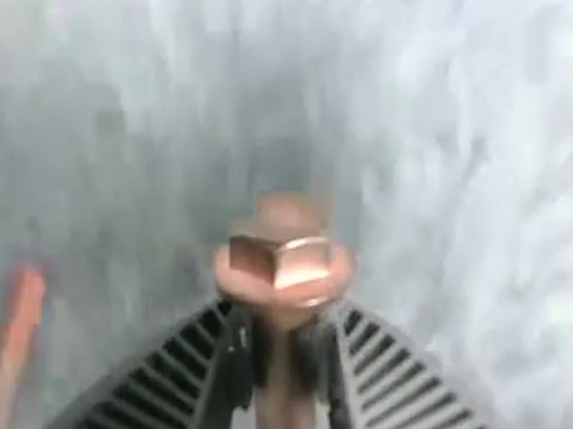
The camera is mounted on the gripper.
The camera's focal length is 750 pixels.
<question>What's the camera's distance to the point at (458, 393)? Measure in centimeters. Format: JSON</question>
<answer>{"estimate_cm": 10.1}</answer>
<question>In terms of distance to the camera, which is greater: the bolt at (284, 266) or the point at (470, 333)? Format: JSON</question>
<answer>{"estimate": "point at (470, 333)"}</answer>
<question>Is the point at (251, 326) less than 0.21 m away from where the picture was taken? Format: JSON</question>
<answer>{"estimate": true}</answer>
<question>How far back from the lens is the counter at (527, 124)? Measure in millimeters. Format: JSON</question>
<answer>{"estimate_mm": 242}</answer>
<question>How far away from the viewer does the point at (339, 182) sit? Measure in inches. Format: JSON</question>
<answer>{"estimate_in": 9.5}</answer>
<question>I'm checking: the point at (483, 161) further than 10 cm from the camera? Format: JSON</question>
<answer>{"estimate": true}</answer>
